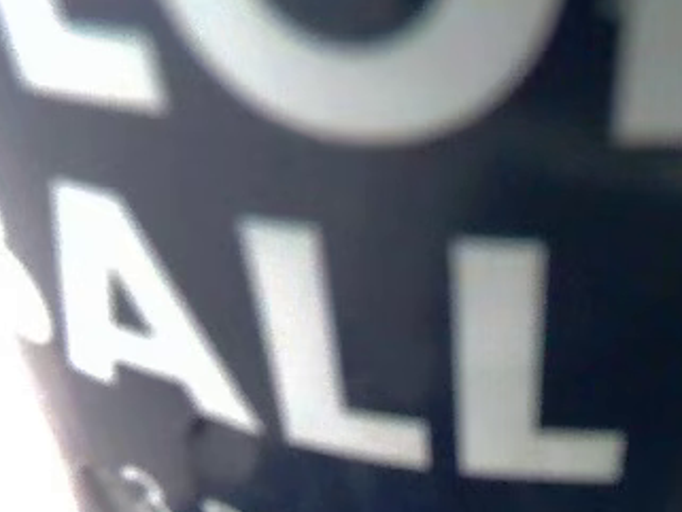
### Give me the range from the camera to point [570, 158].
3.5cm

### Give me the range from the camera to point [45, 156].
4.4cm

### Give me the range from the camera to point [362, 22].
3.5cm

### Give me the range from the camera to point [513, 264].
3.7cm

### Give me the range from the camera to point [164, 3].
3.8cm

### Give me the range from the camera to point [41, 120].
4.3cm

